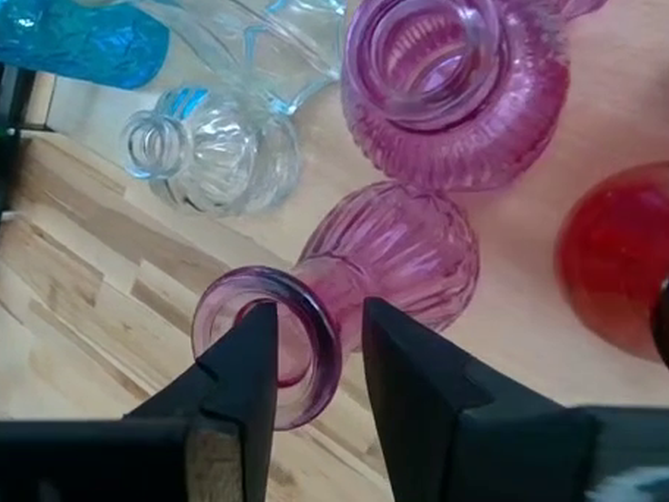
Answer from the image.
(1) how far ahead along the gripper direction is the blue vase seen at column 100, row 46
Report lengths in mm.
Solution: The blue vase seen at column 100, row 46 is 164 millimeters ahead.
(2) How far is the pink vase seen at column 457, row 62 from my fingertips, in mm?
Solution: That's about 71 millimeters.
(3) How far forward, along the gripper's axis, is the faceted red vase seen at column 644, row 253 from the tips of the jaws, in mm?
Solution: 33 millimeters from the fingertips.
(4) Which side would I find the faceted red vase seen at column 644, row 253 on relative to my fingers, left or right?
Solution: It's right for the faceted red vase seen at column 644, row 253.
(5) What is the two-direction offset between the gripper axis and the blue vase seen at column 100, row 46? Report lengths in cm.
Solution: The sideways and vertical offset from the gripper's axis to the blue vase seen at column 100, row 46 is 10 centimeters to the left and 6 centimeters up.
